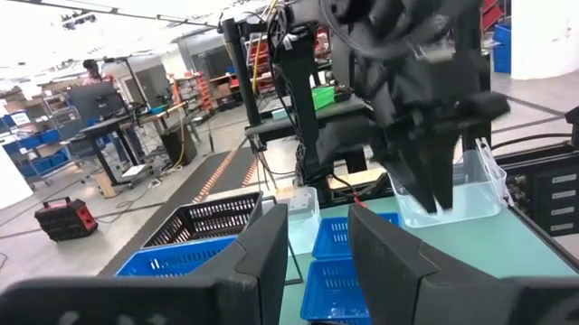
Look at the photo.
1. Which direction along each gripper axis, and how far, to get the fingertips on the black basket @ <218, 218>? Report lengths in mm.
left: 131 / down: 188 / forward: 321
